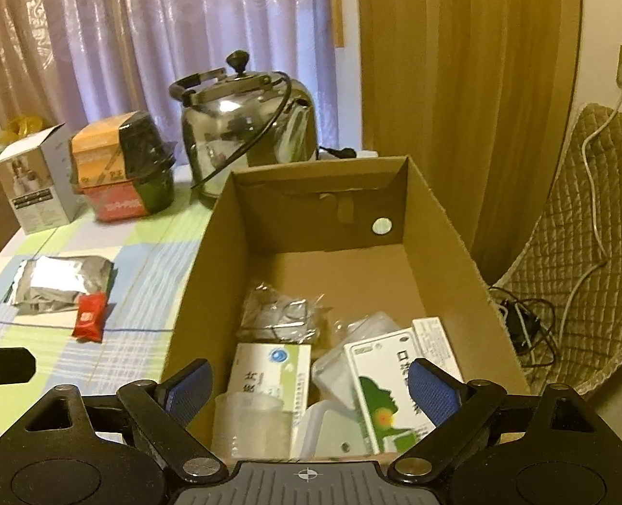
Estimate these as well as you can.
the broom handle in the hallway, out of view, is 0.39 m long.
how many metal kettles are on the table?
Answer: just one
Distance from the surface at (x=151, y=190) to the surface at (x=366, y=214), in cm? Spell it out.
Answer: thirty-six centimetres
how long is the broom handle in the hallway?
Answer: 0.39 m
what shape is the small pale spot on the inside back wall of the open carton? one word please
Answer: round
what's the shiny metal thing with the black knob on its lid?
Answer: it's a kettle.
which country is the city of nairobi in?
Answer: nairobi is in kenya.
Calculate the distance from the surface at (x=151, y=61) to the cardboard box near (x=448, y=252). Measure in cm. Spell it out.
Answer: one hundred fifty-two centimetres
